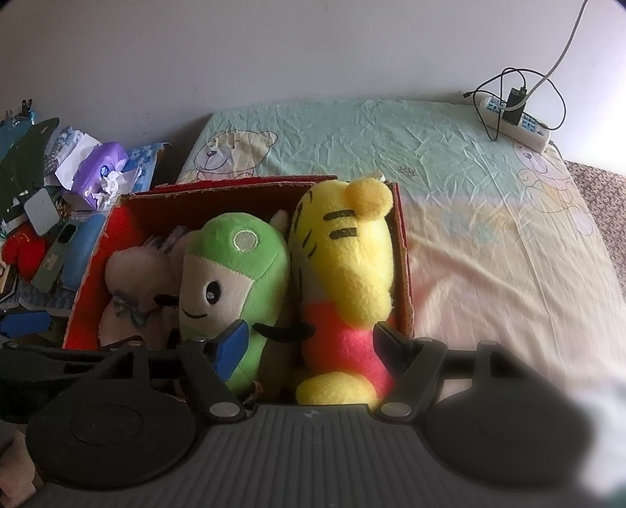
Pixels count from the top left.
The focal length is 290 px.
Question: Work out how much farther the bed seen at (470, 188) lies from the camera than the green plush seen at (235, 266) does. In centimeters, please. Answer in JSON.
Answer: {"estimate_cm": 23.4}

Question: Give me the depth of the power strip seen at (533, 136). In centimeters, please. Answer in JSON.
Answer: {"estimate_cm": 41.8}

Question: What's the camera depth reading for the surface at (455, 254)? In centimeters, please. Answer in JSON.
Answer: {"estimate_cm": 33.8}

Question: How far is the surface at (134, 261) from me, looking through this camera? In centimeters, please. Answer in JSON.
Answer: {"estimate_cm": 23.6}

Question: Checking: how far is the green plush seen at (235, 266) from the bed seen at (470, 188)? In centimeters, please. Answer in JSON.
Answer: {"estimate_cm": 38.5}

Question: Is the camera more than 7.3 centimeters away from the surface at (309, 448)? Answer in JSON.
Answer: {"estimate": false}

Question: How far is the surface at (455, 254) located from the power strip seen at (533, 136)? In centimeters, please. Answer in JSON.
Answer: {"estimate_cm": 35.2}

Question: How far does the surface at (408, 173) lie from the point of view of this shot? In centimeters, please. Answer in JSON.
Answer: {"estimate_cm": 42.0}

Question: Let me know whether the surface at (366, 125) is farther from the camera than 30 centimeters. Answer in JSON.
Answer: {"estimate": true}

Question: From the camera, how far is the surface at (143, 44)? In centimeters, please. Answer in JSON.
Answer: {"estimate_cm": 40.8}

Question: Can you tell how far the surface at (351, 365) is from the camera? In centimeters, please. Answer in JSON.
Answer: {"estimate_cm": 16.6}

